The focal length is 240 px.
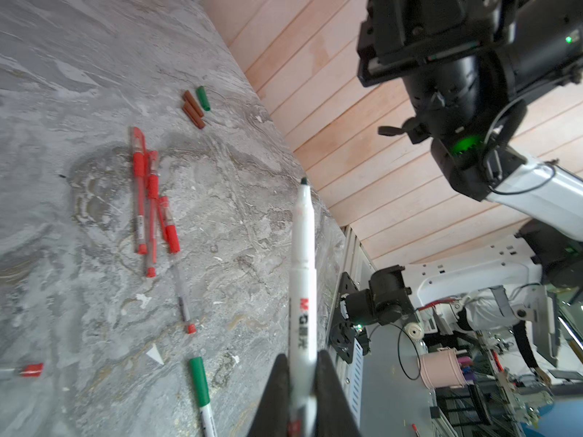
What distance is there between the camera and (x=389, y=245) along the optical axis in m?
0.796

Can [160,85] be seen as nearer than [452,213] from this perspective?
Yes

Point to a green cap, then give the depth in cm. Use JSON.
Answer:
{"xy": [203, 98], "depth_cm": 43.7}

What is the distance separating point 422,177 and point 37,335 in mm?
770

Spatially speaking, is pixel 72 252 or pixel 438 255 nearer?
pixel 72 252

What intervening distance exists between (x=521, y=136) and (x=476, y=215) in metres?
0.211

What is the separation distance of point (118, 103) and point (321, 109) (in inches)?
19.54

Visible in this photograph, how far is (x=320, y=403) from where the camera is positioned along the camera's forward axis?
6.8cm

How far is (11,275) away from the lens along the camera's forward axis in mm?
182

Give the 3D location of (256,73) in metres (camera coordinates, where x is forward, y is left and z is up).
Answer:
(0.692, 0.095, 0.374)

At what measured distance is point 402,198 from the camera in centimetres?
72.1

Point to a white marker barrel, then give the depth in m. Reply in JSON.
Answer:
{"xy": [302, 265], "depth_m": 0.092}

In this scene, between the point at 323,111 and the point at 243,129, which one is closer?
the point at 243,129

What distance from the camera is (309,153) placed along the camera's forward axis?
73.9 cm

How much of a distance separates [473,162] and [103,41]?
46.5 cm

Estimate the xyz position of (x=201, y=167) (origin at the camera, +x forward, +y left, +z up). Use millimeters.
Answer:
(376, 135, 71)

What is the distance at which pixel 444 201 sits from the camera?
0.693 m

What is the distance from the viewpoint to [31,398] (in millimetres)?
165

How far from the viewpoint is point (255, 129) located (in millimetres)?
558
